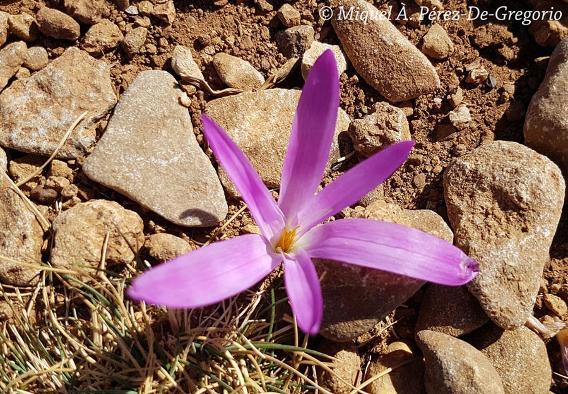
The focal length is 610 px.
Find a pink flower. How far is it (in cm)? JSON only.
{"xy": [302, 222], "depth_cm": 11.9}
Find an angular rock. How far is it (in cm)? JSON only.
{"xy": [157, 155], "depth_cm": 13.3}
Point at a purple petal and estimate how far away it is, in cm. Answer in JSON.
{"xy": [390, 250], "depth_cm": 11.1}
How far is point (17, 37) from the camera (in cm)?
13.9
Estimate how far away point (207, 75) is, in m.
0.147
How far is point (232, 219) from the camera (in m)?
0.137
